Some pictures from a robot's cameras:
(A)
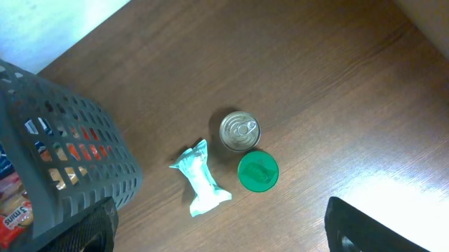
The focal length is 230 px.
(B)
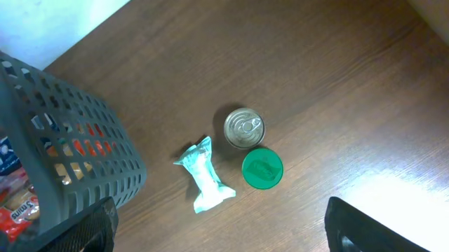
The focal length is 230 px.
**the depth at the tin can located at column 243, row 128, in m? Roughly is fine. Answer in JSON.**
{"result_m": 0.42}

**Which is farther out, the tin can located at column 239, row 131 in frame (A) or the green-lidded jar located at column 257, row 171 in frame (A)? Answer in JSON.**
{"result": "tin can"}

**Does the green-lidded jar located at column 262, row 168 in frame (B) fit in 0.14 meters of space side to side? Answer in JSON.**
{"result": true}

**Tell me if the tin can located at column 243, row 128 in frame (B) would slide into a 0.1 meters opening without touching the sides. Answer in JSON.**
{"result": true}

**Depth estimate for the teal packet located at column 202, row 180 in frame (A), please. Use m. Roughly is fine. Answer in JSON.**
{"result_m": 0.42}

